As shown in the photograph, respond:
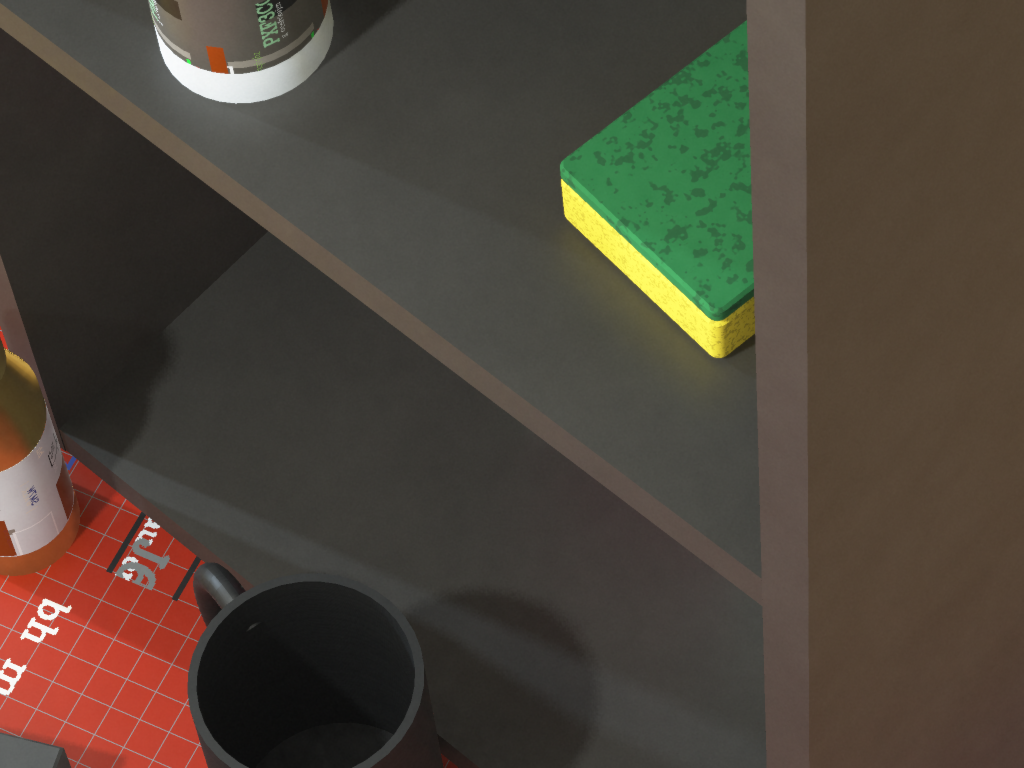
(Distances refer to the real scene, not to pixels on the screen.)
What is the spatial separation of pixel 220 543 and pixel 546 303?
349mm

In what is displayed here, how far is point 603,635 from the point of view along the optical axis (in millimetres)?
1431

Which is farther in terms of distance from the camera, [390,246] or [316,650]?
[316,650]

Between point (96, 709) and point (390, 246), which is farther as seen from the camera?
point (96, 709)

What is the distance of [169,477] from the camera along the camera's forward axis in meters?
1.474

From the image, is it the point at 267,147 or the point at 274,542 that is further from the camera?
the point at 274,542

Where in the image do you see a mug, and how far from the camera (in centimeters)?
(307, 676), 140.0 centimeters

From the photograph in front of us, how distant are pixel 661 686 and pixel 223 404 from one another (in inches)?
7.71

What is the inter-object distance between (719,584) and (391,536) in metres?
0.118

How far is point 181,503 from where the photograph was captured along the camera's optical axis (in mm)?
1468

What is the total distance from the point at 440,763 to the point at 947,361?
379 millimetres

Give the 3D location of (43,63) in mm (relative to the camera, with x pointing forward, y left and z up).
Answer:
(1332, 152, 104)

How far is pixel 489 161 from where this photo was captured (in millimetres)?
1163

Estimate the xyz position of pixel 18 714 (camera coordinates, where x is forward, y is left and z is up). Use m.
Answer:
(1.449, 0.174, -0.117)

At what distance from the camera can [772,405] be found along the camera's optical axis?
1002 millimetres

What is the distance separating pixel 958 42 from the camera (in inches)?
36.33

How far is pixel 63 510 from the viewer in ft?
4.794

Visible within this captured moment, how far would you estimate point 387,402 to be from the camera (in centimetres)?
148.3
